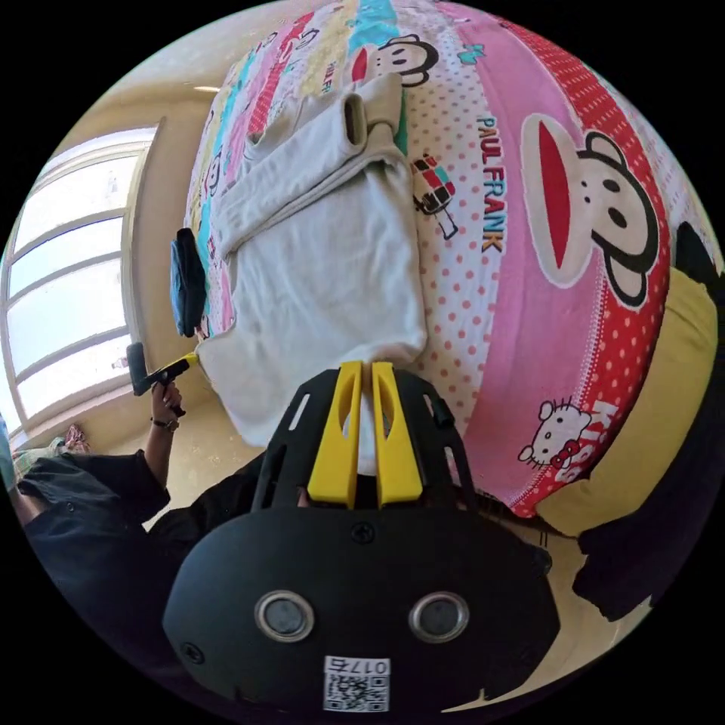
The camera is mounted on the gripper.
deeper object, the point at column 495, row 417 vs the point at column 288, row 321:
The point at column 288, row 321
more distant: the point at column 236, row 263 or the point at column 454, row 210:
The point at column 236, row 263
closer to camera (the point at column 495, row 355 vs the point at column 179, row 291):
The point at column 495, row 355
